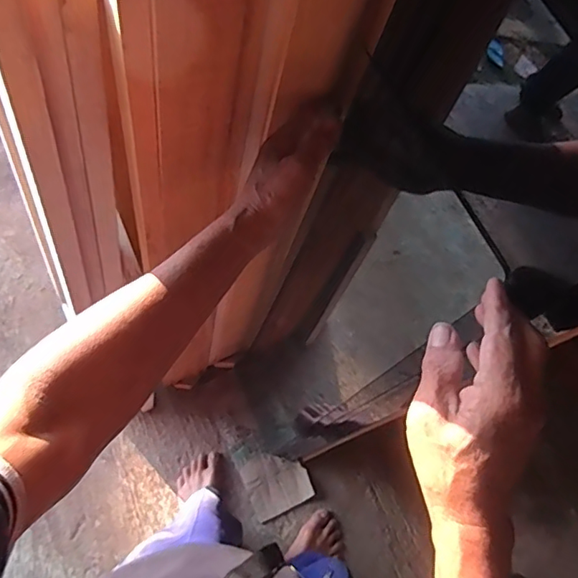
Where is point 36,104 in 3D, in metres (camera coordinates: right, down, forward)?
(-0.220, -0.161, 0.457)

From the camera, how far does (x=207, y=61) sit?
0.40m

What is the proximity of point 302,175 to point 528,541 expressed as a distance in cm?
125.6

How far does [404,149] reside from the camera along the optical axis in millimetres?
450

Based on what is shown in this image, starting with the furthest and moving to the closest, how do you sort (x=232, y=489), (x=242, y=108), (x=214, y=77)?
(x=232, y=489)
(x=242, y=108)
(x=214, y=77)

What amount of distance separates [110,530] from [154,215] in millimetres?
991

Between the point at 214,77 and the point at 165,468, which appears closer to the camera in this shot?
the point at 214,77

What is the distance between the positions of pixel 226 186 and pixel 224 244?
17.2 centimetres

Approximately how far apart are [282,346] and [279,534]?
0.45m

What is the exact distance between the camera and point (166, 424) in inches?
52.30

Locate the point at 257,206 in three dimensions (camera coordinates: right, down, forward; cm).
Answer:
(-2.7, -7.1, 45.1)

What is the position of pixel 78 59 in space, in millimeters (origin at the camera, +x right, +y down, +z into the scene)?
(-180, -196, 449)

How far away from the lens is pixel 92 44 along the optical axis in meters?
0.45

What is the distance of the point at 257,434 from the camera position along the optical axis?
1.32 m

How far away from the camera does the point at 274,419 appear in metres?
1.34

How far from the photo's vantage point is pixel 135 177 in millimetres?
513

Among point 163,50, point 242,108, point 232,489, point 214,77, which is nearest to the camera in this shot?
point 163,50

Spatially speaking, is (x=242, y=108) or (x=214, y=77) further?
(x=242, y=108)

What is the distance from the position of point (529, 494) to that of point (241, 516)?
2.328 feet

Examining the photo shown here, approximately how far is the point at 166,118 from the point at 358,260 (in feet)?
2.27

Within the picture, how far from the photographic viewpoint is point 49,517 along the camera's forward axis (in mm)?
1290

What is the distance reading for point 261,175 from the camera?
462mm

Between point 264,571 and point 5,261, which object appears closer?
point 264,571
